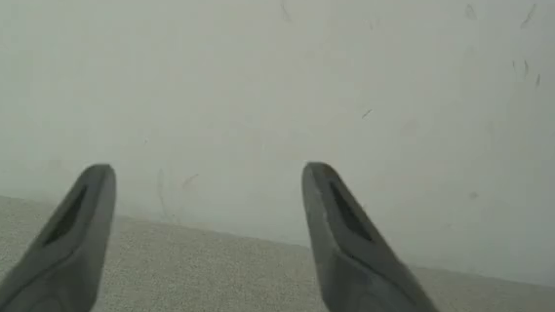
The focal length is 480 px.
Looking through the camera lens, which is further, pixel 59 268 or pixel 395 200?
pixel 395 200

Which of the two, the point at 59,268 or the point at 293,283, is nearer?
the point at 59,268

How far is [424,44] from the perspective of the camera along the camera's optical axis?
20.92 inches

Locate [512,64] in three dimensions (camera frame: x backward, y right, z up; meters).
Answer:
(-0.541, 0.256, 0.101)

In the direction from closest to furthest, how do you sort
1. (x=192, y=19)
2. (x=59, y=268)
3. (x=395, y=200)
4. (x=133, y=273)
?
1. (x=59, y=268)
2. (x=133, y=273)
3. (x=192, y=19)
4. (x=395, y=200)

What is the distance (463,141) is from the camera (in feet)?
1.893

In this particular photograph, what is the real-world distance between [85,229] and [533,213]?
63.0cm

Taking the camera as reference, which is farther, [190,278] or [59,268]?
[190,278]

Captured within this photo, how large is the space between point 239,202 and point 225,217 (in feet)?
0.095

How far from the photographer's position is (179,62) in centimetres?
53.6

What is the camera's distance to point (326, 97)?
555mm

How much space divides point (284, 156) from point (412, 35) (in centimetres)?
19.9

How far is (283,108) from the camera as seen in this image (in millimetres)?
560

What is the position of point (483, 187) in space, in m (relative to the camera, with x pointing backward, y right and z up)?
(-0.599, 0.242, -0.036)

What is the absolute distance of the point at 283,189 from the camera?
1.974 ft

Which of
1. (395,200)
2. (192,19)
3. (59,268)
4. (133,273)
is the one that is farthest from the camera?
(395,200)

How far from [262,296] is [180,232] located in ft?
0.363

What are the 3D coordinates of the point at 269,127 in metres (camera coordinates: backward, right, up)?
(-0.569, -0.010, 0.034)

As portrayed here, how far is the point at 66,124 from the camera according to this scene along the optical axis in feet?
1.856

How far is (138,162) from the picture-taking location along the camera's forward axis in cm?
58.7

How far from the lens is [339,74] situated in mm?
544

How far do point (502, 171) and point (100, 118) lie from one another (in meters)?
0.481

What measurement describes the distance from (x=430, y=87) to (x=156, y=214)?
1.203ft
